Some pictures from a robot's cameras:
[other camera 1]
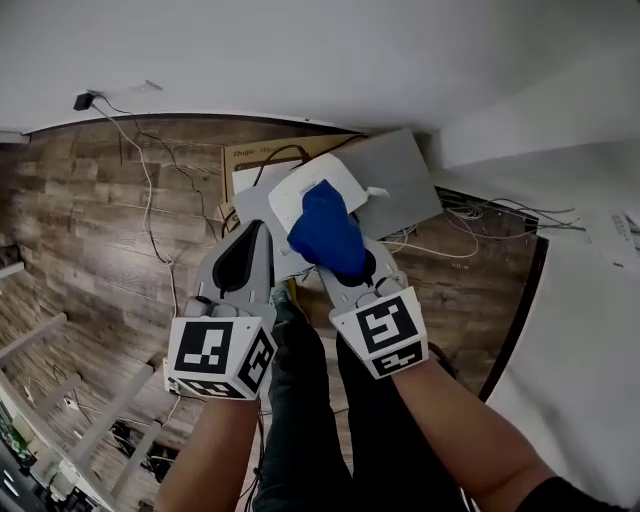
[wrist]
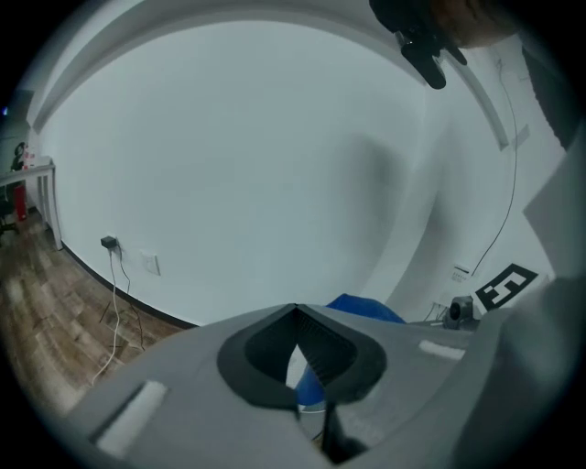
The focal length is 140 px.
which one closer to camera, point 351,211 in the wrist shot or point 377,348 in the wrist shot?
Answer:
point 377,348 in the wrist shot
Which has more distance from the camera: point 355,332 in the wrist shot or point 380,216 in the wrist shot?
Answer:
point 380,216 in the wrist shot
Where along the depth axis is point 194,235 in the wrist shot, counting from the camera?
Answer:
37.4 centimetres
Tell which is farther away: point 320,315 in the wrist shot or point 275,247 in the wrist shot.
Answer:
point 275,247 in the wrist shot
